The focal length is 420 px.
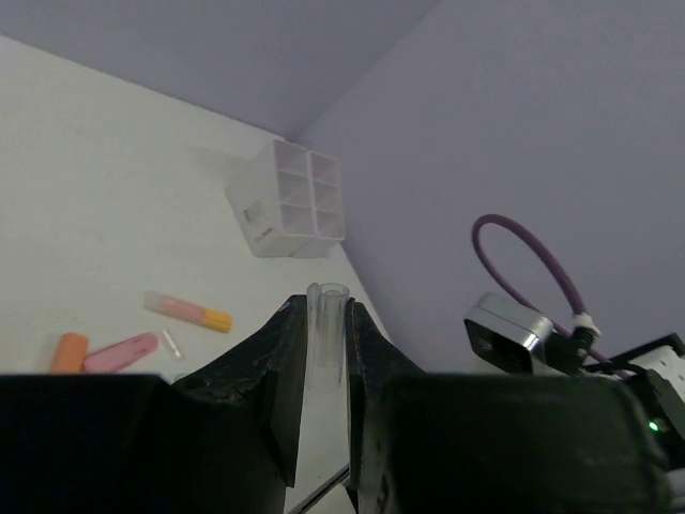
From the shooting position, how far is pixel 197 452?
47mm

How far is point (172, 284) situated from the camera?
539 mm

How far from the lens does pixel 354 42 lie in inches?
33.76

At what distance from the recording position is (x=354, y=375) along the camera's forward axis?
0.080 meters

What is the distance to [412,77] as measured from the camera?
2.954 ft

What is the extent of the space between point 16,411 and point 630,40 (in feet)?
2.974

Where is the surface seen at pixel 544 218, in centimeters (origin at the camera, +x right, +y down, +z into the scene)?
(37.2, -7.7, 77.1)

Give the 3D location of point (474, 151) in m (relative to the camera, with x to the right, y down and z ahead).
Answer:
(0.263, -0.218, 0.835)

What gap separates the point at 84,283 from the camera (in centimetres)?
44.8

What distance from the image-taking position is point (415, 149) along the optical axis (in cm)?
90.3

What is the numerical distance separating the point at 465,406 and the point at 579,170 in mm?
832

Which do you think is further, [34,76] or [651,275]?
[651,275]

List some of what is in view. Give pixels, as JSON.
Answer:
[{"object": "clear tape ring", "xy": [328, 321]}]

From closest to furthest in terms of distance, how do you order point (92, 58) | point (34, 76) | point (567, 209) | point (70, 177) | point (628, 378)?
point (628, 378) → point (70, 177) → point (34, 76) → point (92, 58) → point (567, 209)

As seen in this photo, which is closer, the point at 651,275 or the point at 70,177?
the point at 70,177

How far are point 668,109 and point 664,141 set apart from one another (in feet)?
0.165

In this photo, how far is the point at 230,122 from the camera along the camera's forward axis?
88.1 cm

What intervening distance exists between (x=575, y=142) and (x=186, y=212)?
26.34 inches
